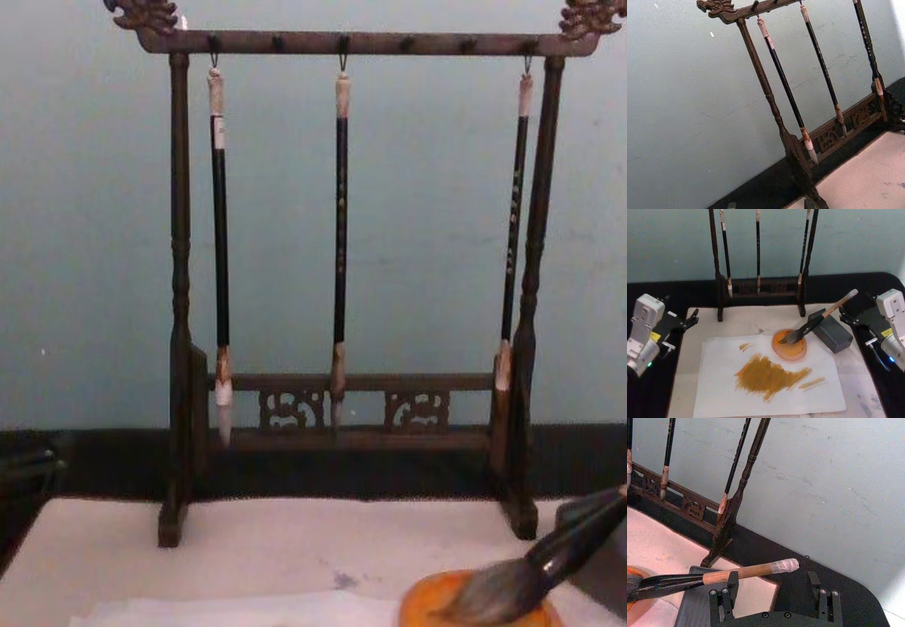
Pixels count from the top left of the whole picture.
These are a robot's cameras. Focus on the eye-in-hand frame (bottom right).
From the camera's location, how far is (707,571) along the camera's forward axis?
0.242 metres

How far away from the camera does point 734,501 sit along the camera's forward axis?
11.38 inches

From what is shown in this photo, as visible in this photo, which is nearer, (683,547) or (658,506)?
(683,547)

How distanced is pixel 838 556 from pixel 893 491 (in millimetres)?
197

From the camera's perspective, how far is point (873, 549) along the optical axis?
42.2 cm

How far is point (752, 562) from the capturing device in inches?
14.77

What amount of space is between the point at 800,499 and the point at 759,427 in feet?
0.733

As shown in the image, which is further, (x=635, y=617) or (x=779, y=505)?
(x=779, y=505)

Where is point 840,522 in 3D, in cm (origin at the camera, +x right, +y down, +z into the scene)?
(18.6, 0.0, 42.1)

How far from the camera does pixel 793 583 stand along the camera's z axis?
360mm

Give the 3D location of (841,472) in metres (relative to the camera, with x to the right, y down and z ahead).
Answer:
(0.171, -0.113, 0.381)

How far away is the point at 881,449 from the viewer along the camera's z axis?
346 millimetres

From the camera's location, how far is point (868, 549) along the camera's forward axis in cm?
42.5

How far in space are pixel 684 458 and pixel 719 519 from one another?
0.286 m

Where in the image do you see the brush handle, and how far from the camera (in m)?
[744,573], 0.202 m

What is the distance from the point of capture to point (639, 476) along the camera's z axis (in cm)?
34.9

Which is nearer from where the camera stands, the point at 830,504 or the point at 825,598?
the point at 825,598

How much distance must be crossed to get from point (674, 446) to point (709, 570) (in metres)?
0.399
